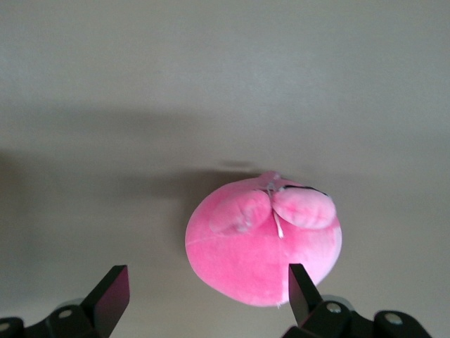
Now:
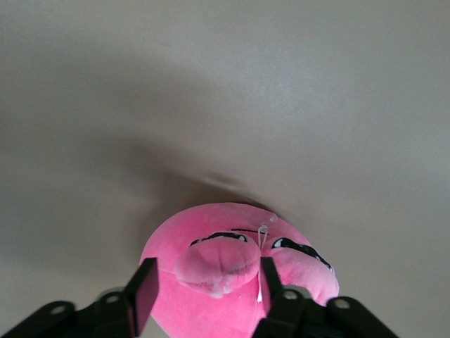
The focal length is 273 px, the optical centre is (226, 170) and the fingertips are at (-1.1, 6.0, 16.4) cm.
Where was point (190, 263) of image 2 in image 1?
[219, 215]
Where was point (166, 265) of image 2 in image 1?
[205, 234]
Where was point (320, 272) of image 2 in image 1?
[315, 197]
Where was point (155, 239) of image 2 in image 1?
[192, 221]
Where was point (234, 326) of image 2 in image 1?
[268, 261]
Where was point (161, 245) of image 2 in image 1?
[197, 223]
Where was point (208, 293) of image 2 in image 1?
[237, 232]
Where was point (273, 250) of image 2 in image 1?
[278, 192]
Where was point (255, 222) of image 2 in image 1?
[264, 184]
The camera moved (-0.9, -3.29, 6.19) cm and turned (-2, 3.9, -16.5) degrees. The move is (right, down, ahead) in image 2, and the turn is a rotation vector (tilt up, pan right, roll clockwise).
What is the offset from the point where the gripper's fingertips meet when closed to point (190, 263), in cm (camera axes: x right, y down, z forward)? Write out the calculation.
In image 1: (219, 215)
Lens distortion: small
Corrected for the turn = (219, 215) rotated by (2, -3.9, 16.5) degrees = (190, 199)
Parallax in y = 199 - 263 = -64 px
Pixels from centre = 199 - 170 = 29 px
Depth = (focal length × move down - pixels from centre × move ahead) / parallax = (273 × (-3.29) - 29 × 6.19) / (-64) = (-898.17 - 179.51) / (-64) = -1077.68 / (-64) = 16.8 cm
Right of the camera = (x - centre x) × depth / focal length = (190 - 226) × 16.8 / 273 = -2.2 cm
Down from the camera = (y - centre y) × depth / focal length = (263 - 170) × 16.8 / 273 = 5.7 cm
Offset = (right, down, depth) - fingertips = (-2.2, 5.7, 16.8) - (-1.1, 6.0, 16.4) = (-1.1, -0.3, 0.4) cm
Between the fingers? maybe
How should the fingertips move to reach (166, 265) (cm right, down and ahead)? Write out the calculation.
In image 1: (205, 234)
Lens distortion: small
Corrected for the turn = (205, 234) rotated by (2, -3.9, 16.5) degrees = (171, 213)
Parallax in y = 213 - 265 = -52 px
Pixels from centre = 213 - 170 = 43 px
Depth = (focal length × move down - pixels from centre × move ahead) / parallax = (273 × (-3.29) - 43 × 6.19) / (-52) = (-898.17 - 266.17) / (-52) = -1164.34 / (-52) = 22.4 cm
Right of the camera = (x - centre x) × depth / focal length = (166 - 226) × 22.4 / 273 = -4.9 cm
Down from the camera = (y - centre y) × depth / focal length = (265 - 170) × 22.4 / 273 = 7.8 cm
Offset = (right, down, depth) - fingertips = (-4.9, 7.8, 22.4) - (-1.1, 6.0, 16.4) = (-3.8, 1.8, 6.0) cm
Between the fingers? no
